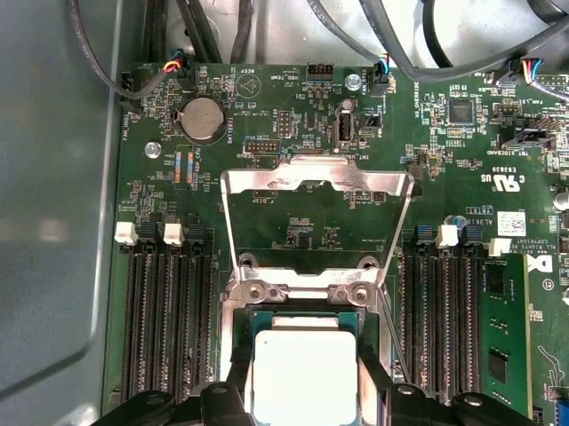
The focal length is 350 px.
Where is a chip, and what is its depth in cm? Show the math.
Pixel: (460, 108)
Opposite edges: (449, 112), (473, 112)
Size in pixels = 473 - 449 = 24 px
Real size ≈ 1.1 cm
Distance = focal length · real size / size in pixels = 350 · 1.1 / 24 = 16.0 cm
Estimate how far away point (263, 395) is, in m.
0.146
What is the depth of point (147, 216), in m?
0.164
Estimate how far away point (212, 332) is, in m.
0.158
